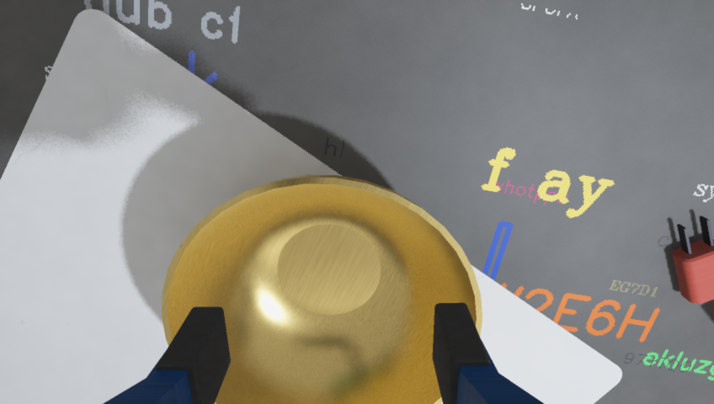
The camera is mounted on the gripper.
Tell me which of the spot at pixel (380, 321) and the spot at pixel (362, 55) is more distant from the lens.
The spot at pixel (380, 321)

distance from camera to the charger at pixel (695, 264) (cm)?
Approximately 26 cm

I'd like the distance from the camera to the spot at pixel (279, 140). Give it in cm.
Approximately 25 cm

